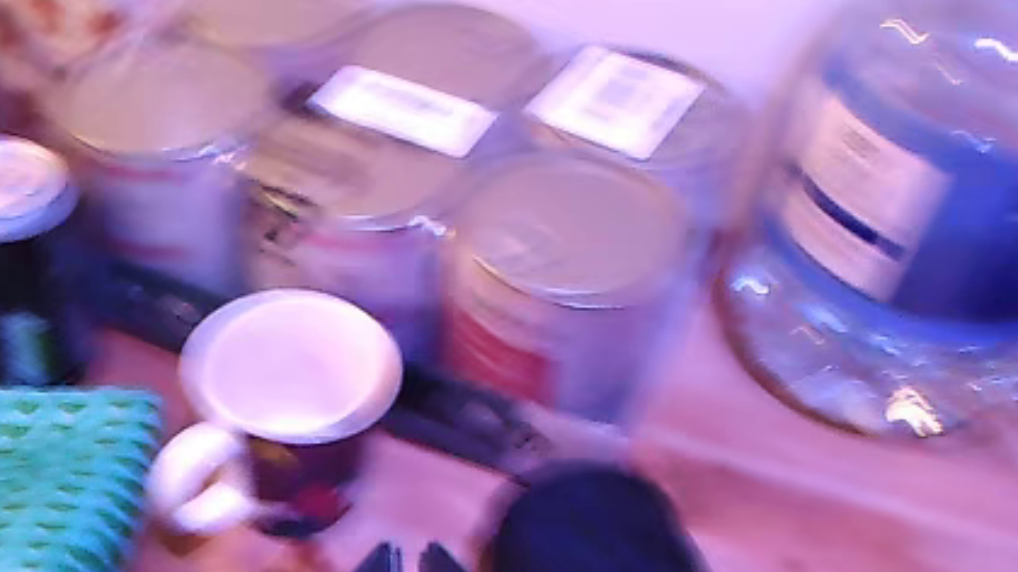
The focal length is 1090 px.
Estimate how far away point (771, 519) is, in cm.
50.7
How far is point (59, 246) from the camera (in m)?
0.485
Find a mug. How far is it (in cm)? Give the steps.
Position in the image: (292, 372)
Endpoints: (250, 522), (310, 292)
Size in the image = √((310 − 250)² + (522 − 292)²) = 238 px
Actual size ≈ 10.3 cm
Depth = focal length × actual size / size in the image = 1090 × 10.3 / 238 = 47.2 cm
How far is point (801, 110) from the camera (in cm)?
49.6
